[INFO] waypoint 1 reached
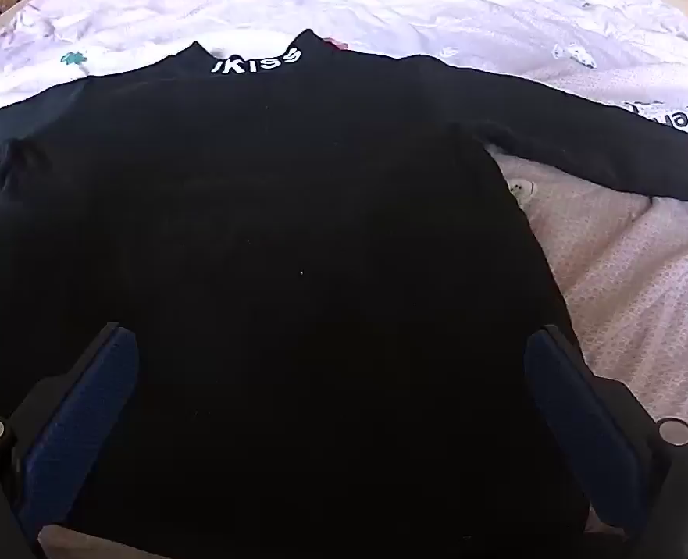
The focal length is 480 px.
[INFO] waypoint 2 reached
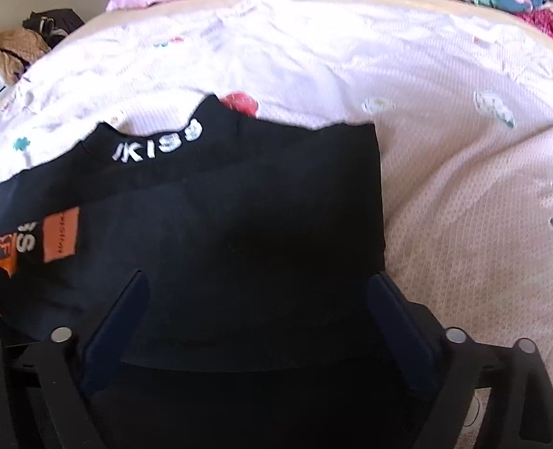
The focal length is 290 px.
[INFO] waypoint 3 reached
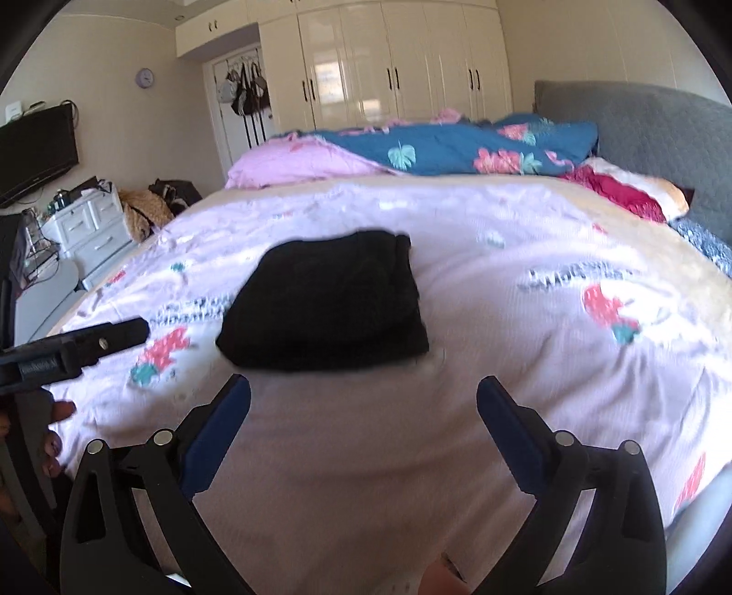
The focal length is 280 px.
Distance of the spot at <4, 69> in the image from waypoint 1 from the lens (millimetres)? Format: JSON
{"result_mm": 486}

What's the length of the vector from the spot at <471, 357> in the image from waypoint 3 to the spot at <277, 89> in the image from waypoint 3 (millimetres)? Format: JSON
{"result_mm": 2895}

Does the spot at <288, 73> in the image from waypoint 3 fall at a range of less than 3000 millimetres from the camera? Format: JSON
{"result": true}

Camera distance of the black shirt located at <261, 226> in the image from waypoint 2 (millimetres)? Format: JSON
{"result_mm": 177}

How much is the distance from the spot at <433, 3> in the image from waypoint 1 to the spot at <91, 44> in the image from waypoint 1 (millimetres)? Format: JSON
{"result_mm": 476}

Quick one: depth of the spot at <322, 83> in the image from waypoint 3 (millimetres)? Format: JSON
{"result_mm": 2027}

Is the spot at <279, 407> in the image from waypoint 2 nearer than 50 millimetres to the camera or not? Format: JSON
{"result": false}

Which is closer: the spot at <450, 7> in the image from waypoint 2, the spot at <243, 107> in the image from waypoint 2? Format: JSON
{"result": "spot at <243, 107> in the image from waypoint 2"}

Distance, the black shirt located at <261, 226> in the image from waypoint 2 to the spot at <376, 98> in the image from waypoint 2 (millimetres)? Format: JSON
{"result_mm": 186}

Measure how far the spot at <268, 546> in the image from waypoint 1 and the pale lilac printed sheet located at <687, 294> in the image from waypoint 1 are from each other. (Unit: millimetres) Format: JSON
{"result_mm": 245}

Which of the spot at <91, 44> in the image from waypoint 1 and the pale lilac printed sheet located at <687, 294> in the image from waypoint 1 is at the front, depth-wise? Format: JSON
{"result": "pale lilac printed sheet located at <687, 294> in the image from waypoint 1"}

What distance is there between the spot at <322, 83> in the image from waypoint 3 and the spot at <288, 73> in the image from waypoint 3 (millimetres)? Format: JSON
{"result_mm": 362}

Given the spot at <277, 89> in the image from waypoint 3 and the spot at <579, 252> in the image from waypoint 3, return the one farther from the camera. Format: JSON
{"result": "spot at <277, 89> in the image from waypoint 3"}

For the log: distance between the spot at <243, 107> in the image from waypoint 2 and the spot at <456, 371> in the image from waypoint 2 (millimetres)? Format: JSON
{"result_mm": 265}

